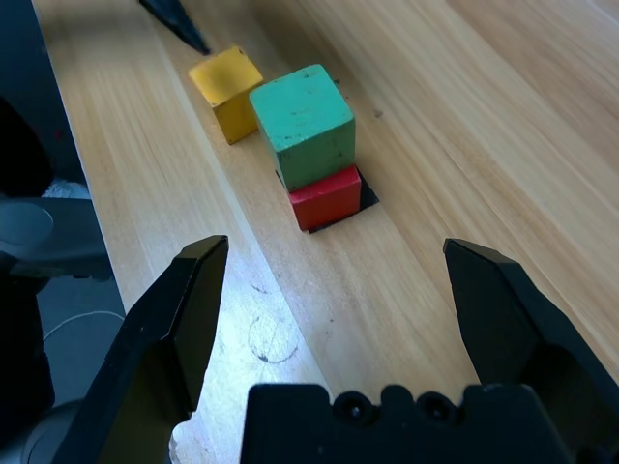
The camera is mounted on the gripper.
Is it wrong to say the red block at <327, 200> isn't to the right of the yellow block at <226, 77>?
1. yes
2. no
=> 1
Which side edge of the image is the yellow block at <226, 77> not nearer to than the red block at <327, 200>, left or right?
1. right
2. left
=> 1
